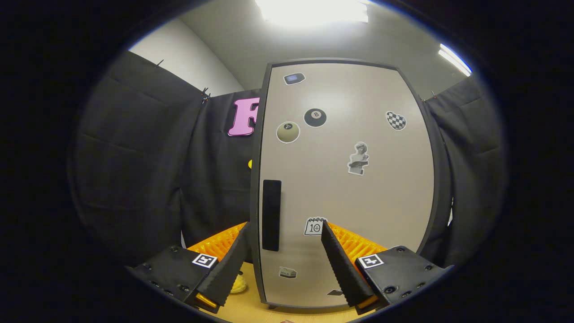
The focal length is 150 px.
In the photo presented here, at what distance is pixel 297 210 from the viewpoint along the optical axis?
24.2 centimetres

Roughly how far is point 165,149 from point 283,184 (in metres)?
1.082

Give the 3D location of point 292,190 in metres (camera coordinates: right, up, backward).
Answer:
(0.008, -0.052, -0.249)

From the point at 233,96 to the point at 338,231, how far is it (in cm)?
118.5

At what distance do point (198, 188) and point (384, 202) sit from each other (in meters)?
1.021

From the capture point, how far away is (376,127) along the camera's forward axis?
0.228 meters

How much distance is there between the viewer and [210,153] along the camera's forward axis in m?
0.890

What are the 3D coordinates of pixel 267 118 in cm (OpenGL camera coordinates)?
(-4.1, 10.9, -28.1)

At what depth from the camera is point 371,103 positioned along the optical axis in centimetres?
23.5

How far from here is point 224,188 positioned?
2.689ft

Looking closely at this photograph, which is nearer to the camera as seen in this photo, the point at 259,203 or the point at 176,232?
the point at 259,203

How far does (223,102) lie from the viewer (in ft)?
3.148

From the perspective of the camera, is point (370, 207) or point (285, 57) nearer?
point (370, 207)

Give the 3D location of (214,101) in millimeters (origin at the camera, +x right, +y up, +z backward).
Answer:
(-629, 617, -996)

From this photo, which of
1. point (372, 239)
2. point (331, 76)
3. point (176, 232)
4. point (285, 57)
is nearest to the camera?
point (372, 239)

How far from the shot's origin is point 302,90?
0.277 m

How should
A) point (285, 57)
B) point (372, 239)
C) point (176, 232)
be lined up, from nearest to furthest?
point (372, 239) < point (176, 232) < point (285, 57)

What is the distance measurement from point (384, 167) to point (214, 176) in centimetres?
91.3

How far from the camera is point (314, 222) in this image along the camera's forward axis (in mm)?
232

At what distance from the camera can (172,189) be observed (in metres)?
0.843

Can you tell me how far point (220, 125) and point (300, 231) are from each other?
0.959 meters

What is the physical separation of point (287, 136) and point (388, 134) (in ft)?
0.644

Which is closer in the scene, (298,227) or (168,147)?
(298,227)
